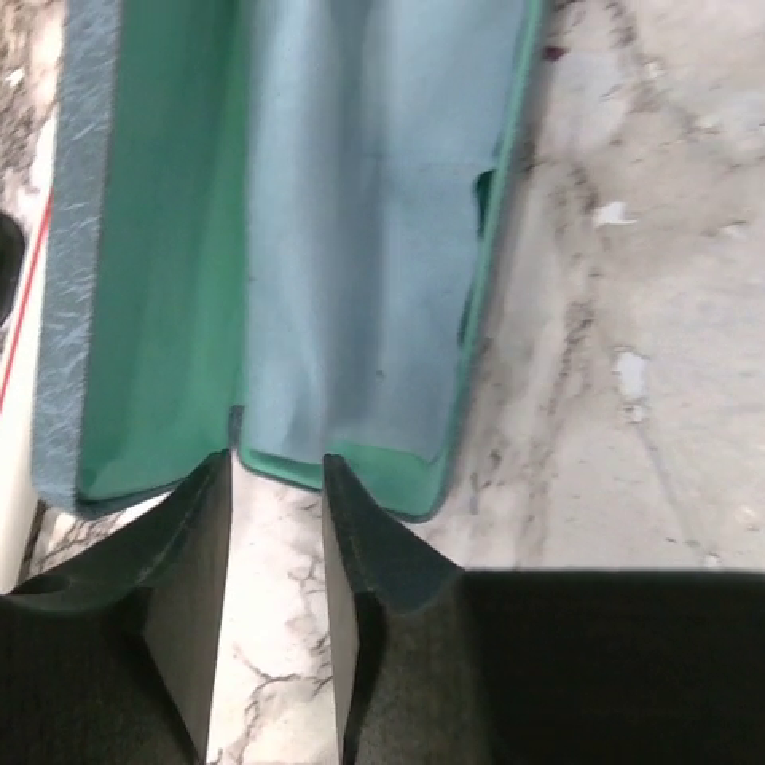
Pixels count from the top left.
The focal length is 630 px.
Input: In this image, is the white pipe at 3,498 less than 200 mm from the tips of the fingers? Return JSON.
Output: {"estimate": true}
Input: I'm aiming for the grey-blue cloth at 380,96: left or right from here? Return JSON.
Output: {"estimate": "right"}
